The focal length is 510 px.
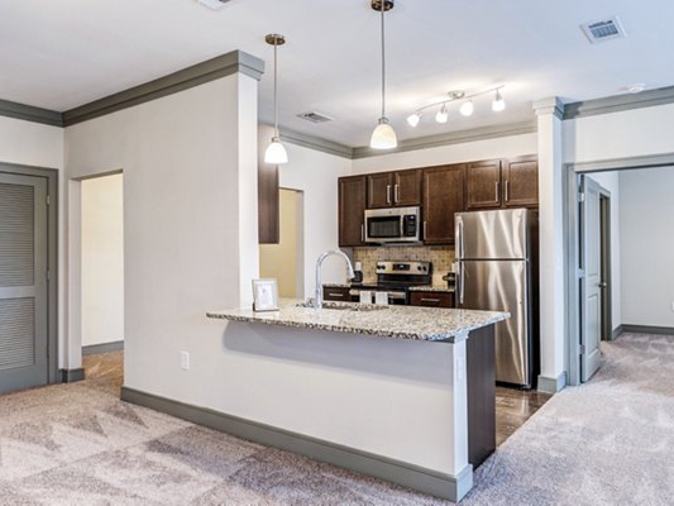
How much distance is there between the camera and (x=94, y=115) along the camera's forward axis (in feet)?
14.9

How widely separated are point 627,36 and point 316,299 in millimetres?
2547

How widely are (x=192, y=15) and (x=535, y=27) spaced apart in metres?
2.00

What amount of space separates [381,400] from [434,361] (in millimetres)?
399

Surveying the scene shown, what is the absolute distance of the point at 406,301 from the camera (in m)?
5.28

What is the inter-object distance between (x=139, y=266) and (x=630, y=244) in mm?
6670

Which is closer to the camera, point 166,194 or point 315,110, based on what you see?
point 166,194

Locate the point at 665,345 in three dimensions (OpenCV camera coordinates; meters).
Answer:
(4.11, 1.16, 6.31)

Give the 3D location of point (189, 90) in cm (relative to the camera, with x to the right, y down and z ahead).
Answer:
(-108, -119, 376)

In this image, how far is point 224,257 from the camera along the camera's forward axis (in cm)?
349

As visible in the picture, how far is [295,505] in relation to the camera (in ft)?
7.99

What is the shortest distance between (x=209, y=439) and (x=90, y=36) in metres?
2.62

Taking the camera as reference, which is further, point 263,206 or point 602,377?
point 602,377

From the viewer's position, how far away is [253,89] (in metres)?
3.52

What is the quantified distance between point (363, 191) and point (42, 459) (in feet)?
13.5

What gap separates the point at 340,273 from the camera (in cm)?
629

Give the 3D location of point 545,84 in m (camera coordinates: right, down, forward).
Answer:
(1.65, -1.34, 4.02)

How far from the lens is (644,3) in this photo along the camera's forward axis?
2.72 meters

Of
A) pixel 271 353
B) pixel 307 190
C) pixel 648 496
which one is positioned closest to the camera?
pixel 648 496

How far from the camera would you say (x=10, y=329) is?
457 centimetres

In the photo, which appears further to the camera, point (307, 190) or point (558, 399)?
point (307, 190)

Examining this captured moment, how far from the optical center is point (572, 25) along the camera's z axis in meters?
2.99

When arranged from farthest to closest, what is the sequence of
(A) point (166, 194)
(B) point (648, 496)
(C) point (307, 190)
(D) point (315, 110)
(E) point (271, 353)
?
(C) point (307, 190)
(D) point (315, 110)
(A) point (166, 194)
(E) point (271, 353)
(B) point (648, 496)
